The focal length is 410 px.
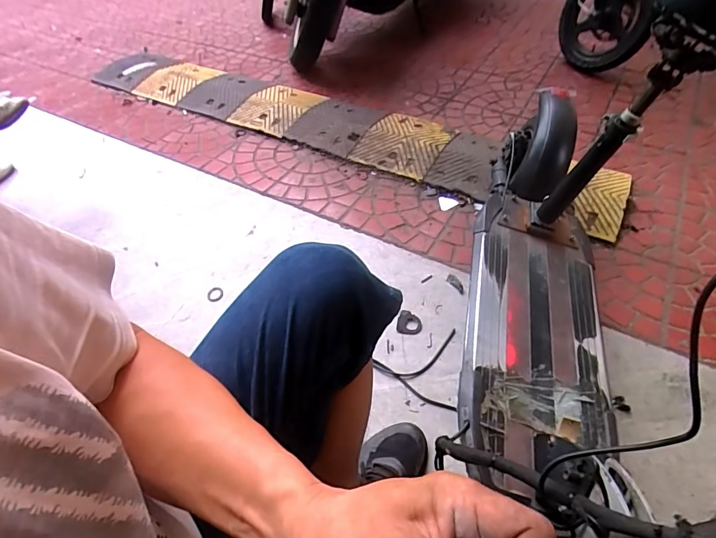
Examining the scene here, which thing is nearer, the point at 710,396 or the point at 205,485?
the point at 205,485

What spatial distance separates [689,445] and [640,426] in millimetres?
75

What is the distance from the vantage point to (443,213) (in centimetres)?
108.4

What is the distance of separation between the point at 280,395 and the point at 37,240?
9.21 inches

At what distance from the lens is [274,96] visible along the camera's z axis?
1.516 metres

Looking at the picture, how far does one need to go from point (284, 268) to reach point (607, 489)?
38.7 cm

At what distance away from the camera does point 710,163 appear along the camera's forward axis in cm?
118.9

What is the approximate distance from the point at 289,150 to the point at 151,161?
437mm

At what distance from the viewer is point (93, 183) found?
1.331 m

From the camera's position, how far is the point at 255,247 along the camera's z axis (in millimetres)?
1039

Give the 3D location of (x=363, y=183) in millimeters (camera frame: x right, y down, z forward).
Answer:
(16, -240, 1167)

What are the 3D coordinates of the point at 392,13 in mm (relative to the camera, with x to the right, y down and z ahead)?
(156, -1138, 1853)

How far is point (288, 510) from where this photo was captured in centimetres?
23.6

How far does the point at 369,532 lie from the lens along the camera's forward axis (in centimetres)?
19.7

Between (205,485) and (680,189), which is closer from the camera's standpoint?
(205,485)

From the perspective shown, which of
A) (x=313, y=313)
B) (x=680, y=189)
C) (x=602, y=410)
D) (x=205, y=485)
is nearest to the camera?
(x=205, y=485)

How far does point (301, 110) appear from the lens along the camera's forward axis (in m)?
1.407

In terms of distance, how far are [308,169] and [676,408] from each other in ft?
3.320

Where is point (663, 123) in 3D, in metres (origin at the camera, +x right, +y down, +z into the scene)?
(0.994, -0.474, 1.349)

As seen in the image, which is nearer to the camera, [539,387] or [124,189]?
[539,387]

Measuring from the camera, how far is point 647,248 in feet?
3.230

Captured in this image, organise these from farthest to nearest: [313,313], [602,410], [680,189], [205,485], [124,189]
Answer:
[124,189] > [680,189] > [602,410] > [313,313] > [205,485]

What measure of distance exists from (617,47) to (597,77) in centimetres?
11.7
